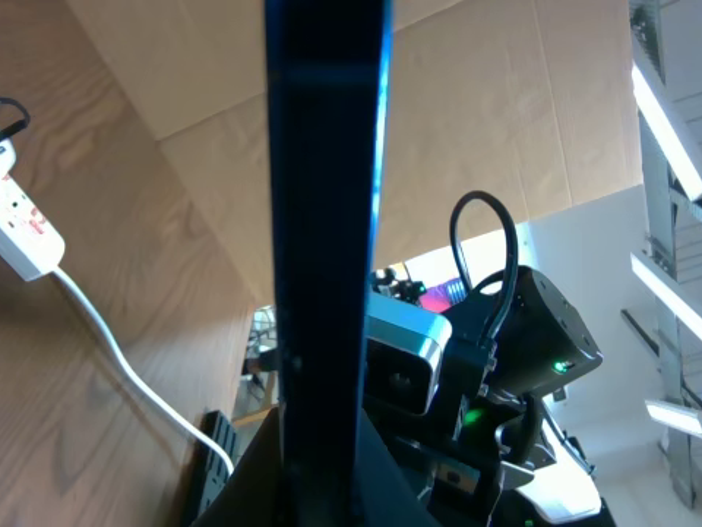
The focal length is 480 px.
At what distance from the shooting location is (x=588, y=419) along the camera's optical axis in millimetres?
4684

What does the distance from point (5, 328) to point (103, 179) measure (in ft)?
0.968

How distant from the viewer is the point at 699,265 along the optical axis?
3741 mm

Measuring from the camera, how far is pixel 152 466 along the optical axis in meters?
0.556

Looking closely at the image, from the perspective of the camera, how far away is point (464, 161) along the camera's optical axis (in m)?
0.865

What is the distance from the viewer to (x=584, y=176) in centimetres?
87.6

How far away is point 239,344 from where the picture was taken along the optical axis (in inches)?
34.94

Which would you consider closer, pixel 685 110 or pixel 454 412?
pixel 454 412

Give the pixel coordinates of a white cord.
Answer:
(125,365)

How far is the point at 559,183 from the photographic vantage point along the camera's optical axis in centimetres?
88.6

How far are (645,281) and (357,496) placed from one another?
4414 millimetres

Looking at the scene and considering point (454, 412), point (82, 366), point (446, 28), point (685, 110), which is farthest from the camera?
point (685, 110)

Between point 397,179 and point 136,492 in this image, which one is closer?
point 136,492

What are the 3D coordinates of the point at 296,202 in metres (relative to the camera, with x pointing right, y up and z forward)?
(-0.006, 0.006, 0.050)

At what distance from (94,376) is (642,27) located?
11.465ft

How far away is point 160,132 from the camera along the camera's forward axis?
2.753 ft

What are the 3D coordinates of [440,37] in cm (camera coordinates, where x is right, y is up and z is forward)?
(13.8, 35.1, 74.6)

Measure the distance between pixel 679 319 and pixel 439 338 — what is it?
15.136 ft
